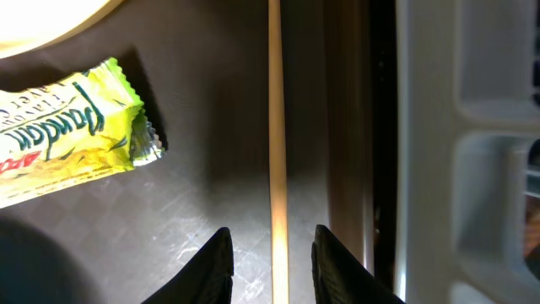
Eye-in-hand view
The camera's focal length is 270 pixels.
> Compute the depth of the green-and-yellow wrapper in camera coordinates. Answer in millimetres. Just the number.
113
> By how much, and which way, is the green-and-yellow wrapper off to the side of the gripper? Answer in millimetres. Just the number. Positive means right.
-79
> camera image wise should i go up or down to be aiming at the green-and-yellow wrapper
up
